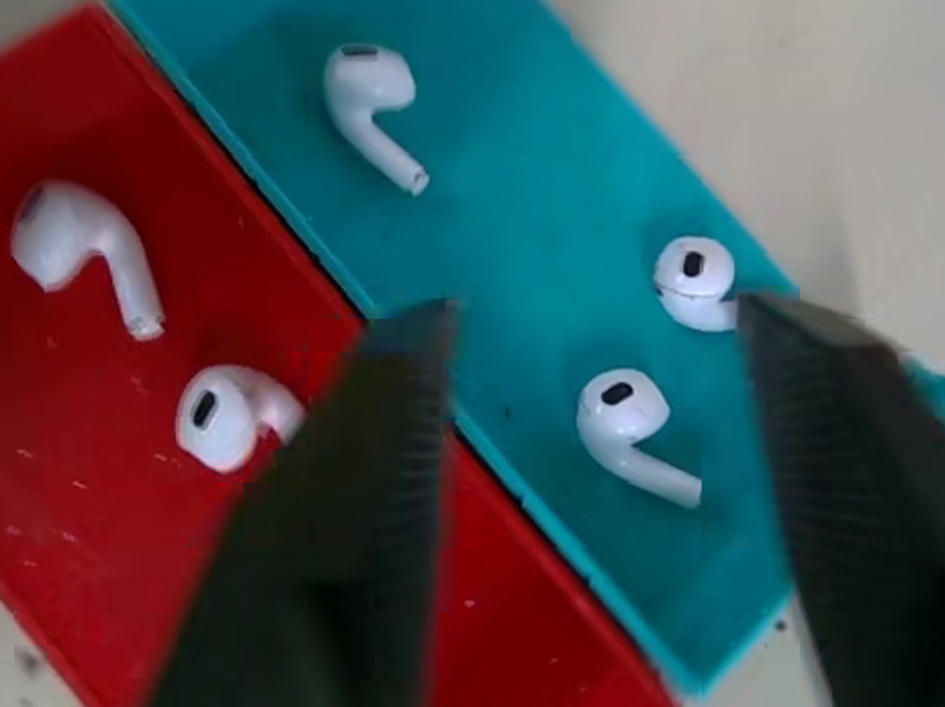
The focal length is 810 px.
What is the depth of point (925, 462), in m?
0.063
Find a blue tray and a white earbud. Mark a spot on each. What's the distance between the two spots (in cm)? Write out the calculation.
Blue tray: at (541, 223), depth ≈ 19.9 cm
White earbud: at (622, 405), depth ≈ 17.2 cm
Offset across the image ≈ 4.3 cm
Depth offset = 19.9 - 17.2 = 2.7 cm
Total distance = √(offset across the image² + depth offset²) = √(4.3² + 2.7²) = 5.1 cm
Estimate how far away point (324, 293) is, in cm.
17.8
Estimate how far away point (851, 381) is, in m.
0.071
